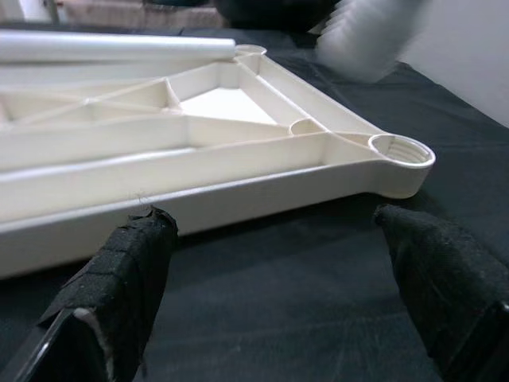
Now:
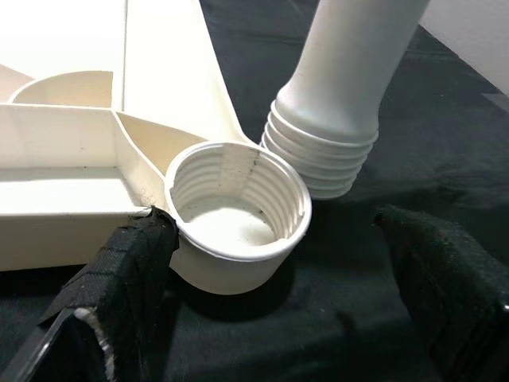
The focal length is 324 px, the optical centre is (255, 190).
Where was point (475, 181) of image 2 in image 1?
out of view
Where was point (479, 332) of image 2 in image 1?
on the gripper
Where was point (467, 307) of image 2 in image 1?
on the gripper
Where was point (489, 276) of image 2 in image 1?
on the gripper
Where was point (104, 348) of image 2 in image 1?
on the gripper
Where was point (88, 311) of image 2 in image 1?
on the gripper
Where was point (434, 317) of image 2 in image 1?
on the gripper
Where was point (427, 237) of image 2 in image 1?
on the gripper
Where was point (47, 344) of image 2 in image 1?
on the gripper
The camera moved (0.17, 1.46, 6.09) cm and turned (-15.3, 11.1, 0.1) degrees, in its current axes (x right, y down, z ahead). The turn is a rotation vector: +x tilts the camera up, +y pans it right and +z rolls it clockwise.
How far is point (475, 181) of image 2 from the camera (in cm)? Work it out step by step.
Same point in image 1: out of view, so can't triangulate
Depth: about 29.5 cm
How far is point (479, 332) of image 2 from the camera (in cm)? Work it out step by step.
Same point in image 1: it moves with the camera, so can't triangulate
Depth: about 6.1 cm
